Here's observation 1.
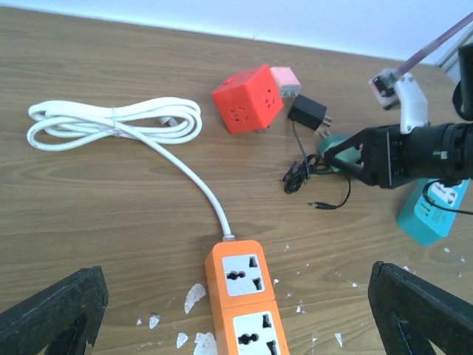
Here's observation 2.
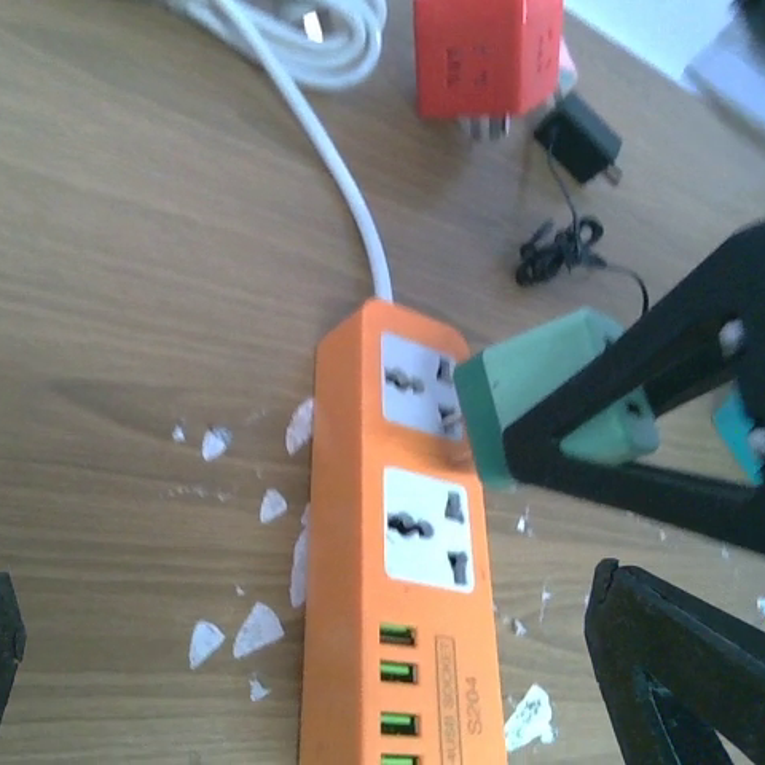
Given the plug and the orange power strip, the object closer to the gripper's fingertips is the orange power strip.
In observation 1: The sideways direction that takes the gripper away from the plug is left.
